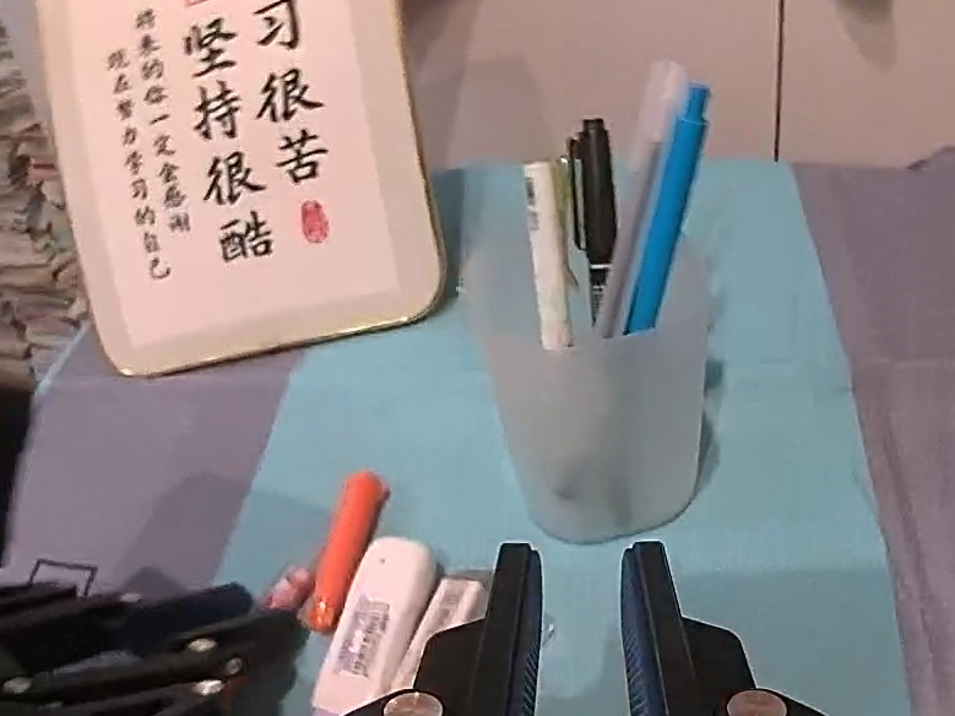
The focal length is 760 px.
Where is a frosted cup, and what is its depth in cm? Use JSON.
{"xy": [600, 419], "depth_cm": 22.1}
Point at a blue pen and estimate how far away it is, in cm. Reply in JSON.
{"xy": [682, 148], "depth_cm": 21.6}
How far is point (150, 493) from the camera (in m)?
0.296
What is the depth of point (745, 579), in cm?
24.9
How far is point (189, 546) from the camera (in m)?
0.275
